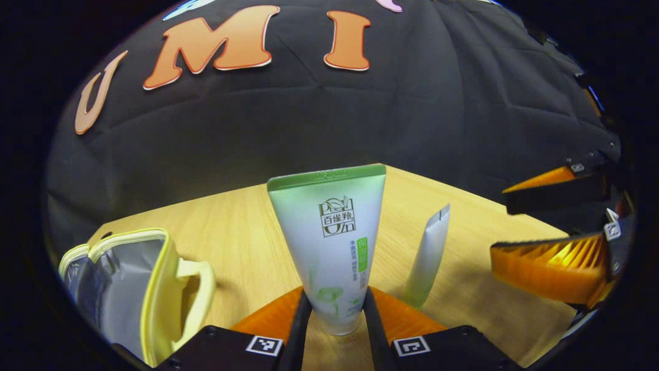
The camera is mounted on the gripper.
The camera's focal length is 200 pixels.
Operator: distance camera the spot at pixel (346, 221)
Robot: about 7.7 centimeters
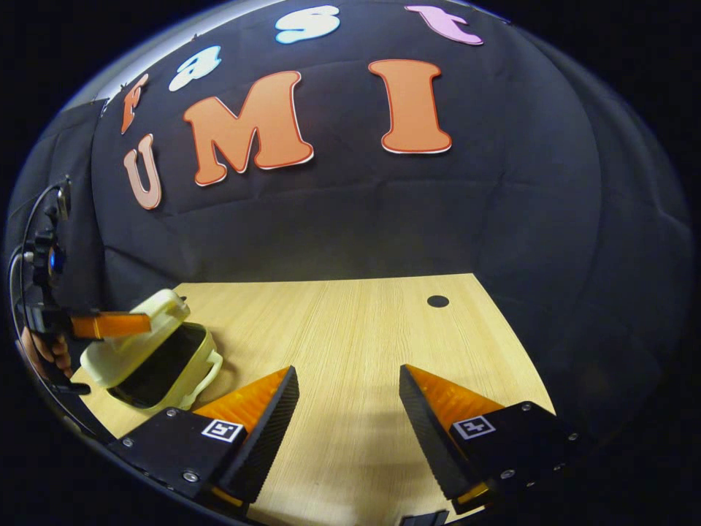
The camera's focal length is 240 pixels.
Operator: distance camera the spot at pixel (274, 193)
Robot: about 54.3 centimeters
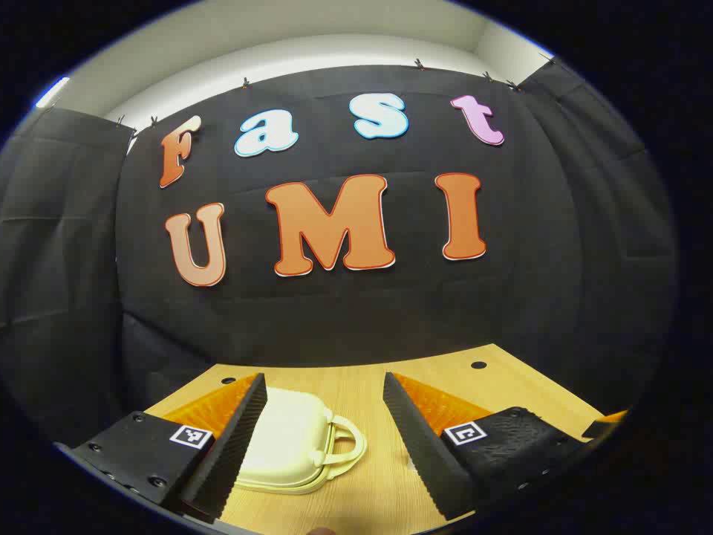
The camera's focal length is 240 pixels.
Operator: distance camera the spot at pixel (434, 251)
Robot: about 76.0 centimeters
